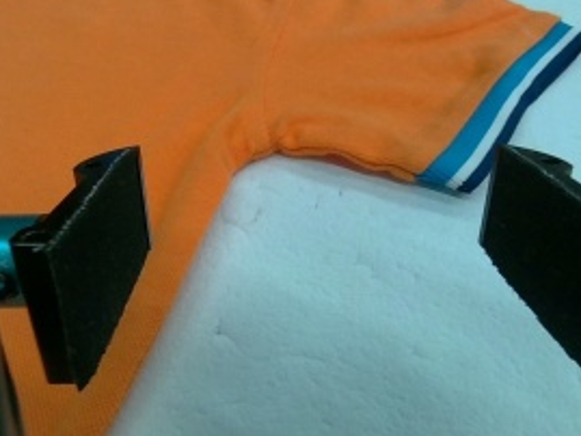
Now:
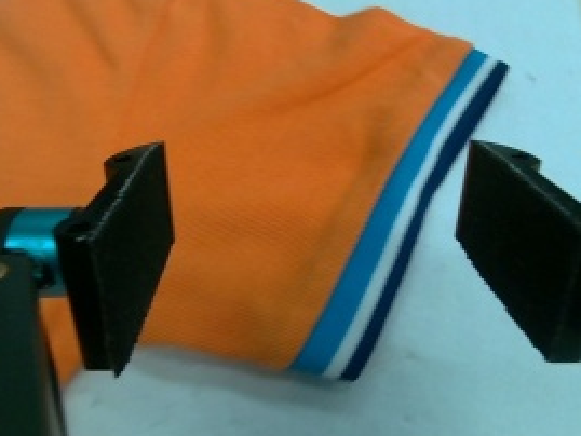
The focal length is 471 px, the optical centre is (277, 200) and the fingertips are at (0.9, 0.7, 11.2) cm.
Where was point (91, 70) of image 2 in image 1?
out of view
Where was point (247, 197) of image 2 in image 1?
[379, 85]
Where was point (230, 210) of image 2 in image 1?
[366, 90]
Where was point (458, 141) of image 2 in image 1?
[548, 77]
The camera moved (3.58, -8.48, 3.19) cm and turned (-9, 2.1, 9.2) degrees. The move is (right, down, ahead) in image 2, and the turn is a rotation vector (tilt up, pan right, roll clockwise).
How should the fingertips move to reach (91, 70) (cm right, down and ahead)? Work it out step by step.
Same point in image 1: out of view, so can't triangulate
Estimated depth ≈ 19.0 cm
Right of the camera = (x - centre x) × depth / focal length = (91 - 277) × 19.0 / 471 = -7.5 cm
Down from the camera = (y - centre y) × depth / focal length = (70 - 200) × 19.0 / 471 = -5.2 cm
From the fingertips = (right, down, depth) - fingertips = (-7.5, -5.2, 19.0) - (0.9, 0.7, 11.2) = (-8.4, -5.9, 7.8) cm
If I closed now, would that point be between the fingertips? no
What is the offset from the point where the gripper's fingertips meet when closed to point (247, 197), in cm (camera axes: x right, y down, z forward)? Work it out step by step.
Same point in image 1: (379, 85)
Lens distortion: small
Corrected for the turn = (379, 85) rotated by (9, -2.1, -9.2) degrees = (340, -10)
Shift in y = -10 - 197 = -207 px
Pixels from centre = -10 - 200 = -210 px
Depth = (focal length × move down - pixels from centre × move ahead) / shift = (471 × (-8.48) - (-210) × 3.19) / (-207) = (-3994.08 - (-669.9)) / (-207) = -3324.18 / (-207) = 16.1 cm
Right of the camera = (x - centre x) × depth / focal length = (247 - 277) × 16.1 / 471 = -1.0 cm
Down from the camera = (y - centre y) × depth / focal length = (197 - 200) × 16.1 / 471 = -0.1 cm
From the fingertips = (right, down, depth) - fingertips = (-1.0, -0.1, 16.1) - (0.9, 0.7, 11.2) = (-1.9, -0.8, 4.9) cm
If I closed now, would that point be between the fingertips? no
